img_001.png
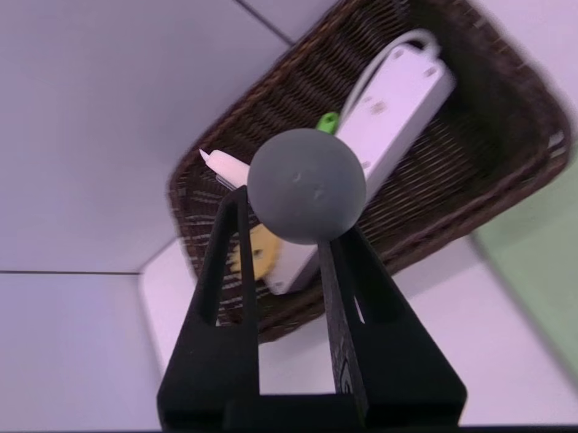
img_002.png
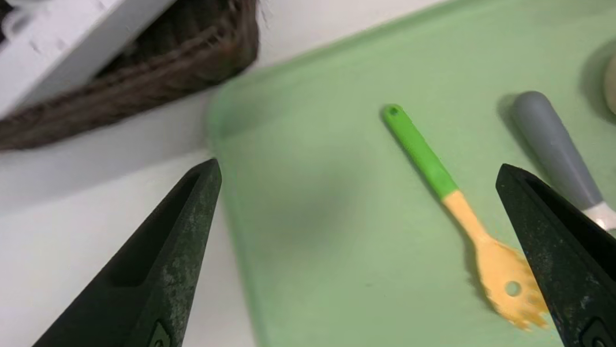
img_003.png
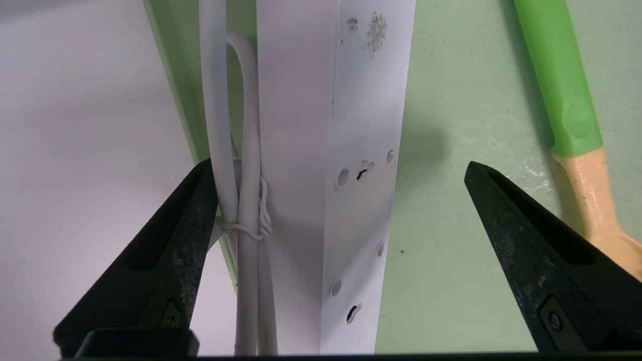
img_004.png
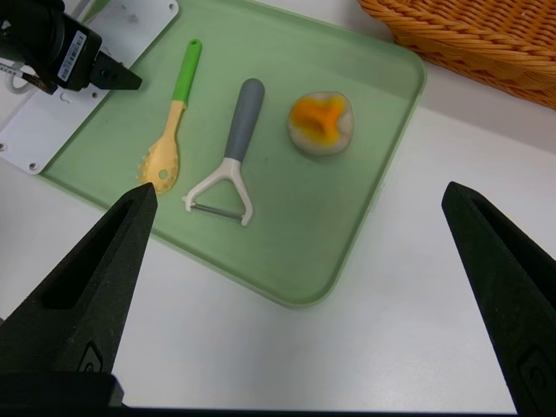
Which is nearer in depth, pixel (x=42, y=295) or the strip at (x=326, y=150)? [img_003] the strip at (x=326, y=150)
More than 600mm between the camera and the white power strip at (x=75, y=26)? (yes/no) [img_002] no
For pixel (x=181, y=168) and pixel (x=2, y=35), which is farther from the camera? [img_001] pixel (x=181, y=168)
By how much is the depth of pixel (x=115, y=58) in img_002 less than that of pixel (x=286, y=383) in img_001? 99mm
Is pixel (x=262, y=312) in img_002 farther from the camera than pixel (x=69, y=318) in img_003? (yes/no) yes
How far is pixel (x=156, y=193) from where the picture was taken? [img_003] ~171mm
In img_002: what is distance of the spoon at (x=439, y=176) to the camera ~250mm
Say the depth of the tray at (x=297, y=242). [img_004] ~343mm
